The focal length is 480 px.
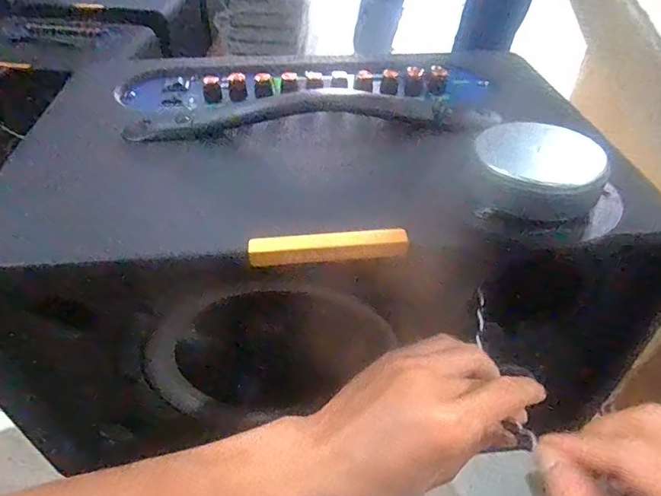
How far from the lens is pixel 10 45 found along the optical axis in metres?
1.12

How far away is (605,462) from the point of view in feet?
0.68

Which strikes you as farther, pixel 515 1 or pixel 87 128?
pixel 87 128

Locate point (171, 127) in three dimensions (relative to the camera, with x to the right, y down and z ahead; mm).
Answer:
(-108, -82, 327)

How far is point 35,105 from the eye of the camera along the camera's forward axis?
1.12 meters

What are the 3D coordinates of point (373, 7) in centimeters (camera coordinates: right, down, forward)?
(10.5, -58.9, 117.6)

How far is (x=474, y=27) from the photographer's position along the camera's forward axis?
109.4 centimetres

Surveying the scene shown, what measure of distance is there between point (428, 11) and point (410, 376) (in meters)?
1.14

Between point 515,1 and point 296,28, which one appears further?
point 296,28

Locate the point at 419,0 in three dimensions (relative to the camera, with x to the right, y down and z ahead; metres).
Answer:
(0.217, -0.601, 1.164)

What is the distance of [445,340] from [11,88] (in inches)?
46.43

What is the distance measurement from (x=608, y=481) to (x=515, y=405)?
54mm

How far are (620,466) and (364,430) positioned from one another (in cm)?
11.3

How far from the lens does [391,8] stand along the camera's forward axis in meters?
1.18

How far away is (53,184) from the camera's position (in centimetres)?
119.5

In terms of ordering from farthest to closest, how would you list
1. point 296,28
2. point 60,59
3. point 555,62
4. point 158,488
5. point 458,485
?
point 296,28, point 60,59, point 555,62, point 458,485, point 158,488

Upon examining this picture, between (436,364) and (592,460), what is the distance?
0.270ft

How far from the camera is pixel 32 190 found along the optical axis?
1136 millimetres

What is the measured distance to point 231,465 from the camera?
0.821ft

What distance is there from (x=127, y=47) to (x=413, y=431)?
1243 millimetres

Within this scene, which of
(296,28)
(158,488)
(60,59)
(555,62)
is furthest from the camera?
(296,28)

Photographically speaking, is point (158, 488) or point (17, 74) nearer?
point (158, 488)

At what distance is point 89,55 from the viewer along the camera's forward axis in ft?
3.80
